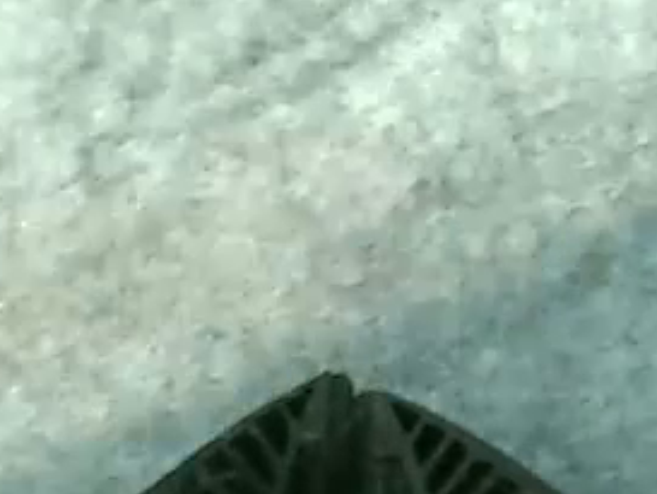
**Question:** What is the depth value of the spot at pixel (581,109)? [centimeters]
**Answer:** Approx. 14.3 centimeters.

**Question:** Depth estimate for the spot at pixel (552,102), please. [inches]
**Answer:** Approx. 5.6 inches.

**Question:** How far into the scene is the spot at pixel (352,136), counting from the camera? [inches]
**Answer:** Approx. 5.8 inches.

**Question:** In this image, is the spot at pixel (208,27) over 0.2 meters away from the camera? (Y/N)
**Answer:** N.

